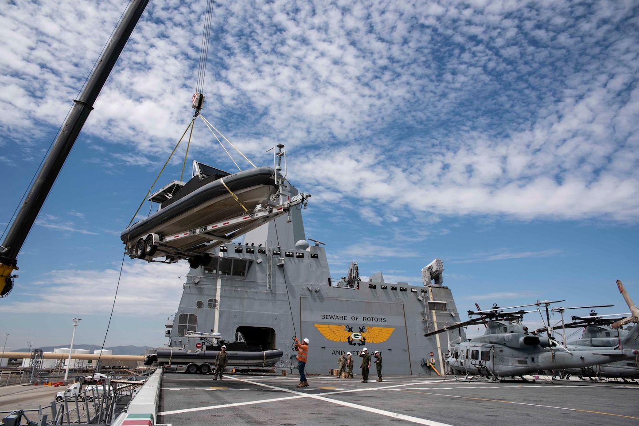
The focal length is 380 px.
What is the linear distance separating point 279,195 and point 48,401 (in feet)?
72.6

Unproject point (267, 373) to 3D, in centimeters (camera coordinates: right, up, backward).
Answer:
(-258, -805, -1896)

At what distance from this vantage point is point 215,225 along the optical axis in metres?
12.3

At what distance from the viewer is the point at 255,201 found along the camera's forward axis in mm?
12124

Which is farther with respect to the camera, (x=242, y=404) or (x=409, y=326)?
(x=409, y=326)

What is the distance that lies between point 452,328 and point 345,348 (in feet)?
25.2

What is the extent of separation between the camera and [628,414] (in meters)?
6.08

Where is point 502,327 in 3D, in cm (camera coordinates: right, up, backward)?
(778, -487, -1617)

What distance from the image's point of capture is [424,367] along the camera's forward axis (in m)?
23.6

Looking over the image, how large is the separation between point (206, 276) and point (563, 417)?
720 inches

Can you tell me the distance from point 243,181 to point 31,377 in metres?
38.6

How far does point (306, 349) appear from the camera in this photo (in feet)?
36.2

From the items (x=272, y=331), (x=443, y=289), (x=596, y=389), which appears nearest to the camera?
(x=596, y=389)

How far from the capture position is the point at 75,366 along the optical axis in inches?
2295

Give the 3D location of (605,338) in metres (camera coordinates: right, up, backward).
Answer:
(14.22, -6.29, -18.88)

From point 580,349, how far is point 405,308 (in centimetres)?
1024

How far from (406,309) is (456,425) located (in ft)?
67.8

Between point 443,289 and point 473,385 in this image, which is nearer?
point 473,385

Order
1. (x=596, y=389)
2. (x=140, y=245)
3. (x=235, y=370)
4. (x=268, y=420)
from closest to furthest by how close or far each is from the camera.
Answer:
(x=268, y=420), (x=596, y=389), (x=140, y=245), (x=235, y=370)

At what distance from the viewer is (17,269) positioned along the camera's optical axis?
833 centimetres

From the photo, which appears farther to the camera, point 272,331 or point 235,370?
point 272,331

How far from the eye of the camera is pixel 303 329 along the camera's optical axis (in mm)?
21663

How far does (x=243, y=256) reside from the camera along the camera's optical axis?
21806 millimetres
